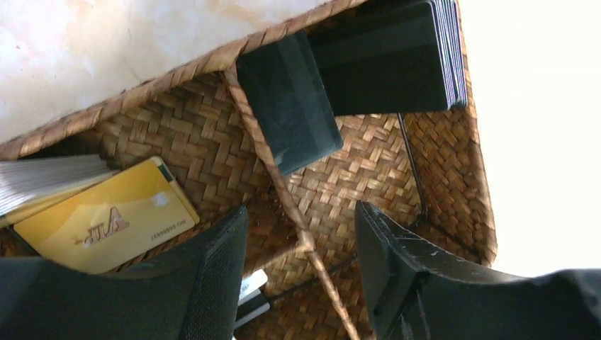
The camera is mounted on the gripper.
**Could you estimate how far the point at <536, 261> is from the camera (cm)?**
35.6 cm

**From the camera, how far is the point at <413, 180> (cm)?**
25.7 cm

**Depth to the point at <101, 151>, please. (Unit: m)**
0.183 m

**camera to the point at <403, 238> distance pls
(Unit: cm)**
10.6 cm

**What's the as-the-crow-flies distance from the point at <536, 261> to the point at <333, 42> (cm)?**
36.0 cm

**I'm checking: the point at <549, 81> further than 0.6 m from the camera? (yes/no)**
no

